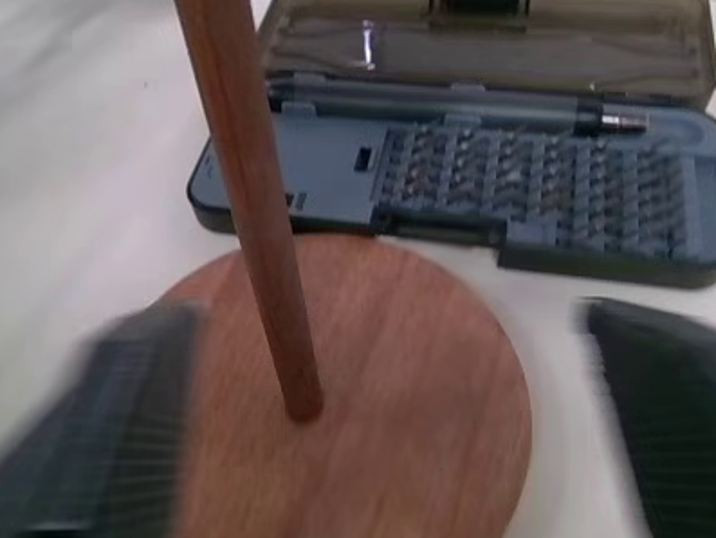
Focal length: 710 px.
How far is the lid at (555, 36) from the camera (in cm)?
33.2
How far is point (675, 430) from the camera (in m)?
0.078
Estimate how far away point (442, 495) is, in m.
0.207
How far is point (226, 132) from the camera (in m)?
0.128
